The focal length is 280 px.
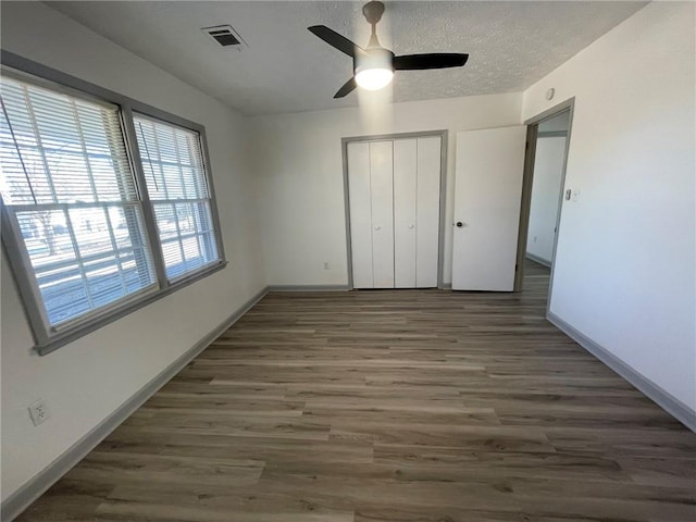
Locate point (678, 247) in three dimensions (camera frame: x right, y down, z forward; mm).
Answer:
(1957, -81, 1638)

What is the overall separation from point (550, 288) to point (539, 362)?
3.25ft

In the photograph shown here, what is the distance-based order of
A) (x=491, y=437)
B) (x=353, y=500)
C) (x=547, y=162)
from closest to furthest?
1. (x=353, y=500)
2. (x=491, y=437)
3. (x=547, y=162)

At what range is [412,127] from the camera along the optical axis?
354 centimetres

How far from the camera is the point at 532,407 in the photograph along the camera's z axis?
70.9 inches

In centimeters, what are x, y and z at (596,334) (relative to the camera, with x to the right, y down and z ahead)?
(207, 61, 230)

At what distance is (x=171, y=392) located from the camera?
2.13 meters

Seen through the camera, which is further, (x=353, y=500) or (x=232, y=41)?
(x=232, y=41)

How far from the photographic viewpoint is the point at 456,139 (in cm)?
348

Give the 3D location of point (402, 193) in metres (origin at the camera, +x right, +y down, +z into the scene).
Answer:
(0.75, -0.93, 3.77)

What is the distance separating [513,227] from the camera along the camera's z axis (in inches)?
139

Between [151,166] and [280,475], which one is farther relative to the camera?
[151,166]

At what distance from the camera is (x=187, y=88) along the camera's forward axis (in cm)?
262

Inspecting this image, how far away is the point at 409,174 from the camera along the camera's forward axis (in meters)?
3.70

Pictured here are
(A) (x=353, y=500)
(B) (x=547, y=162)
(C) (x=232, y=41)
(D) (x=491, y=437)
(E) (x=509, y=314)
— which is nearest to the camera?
(A) (x=353, y=500)

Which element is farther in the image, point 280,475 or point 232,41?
point 232,41

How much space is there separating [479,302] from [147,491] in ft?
11.3

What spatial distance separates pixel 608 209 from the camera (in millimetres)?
2117

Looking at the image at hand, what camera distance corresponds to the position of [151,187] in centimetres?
223

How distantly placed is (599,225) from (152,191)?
3.60 metres

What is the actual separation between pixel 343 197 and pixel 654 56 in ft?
9.66

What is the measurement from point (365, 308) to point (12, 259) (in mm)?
2918

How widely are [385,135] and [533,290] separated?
2.90m
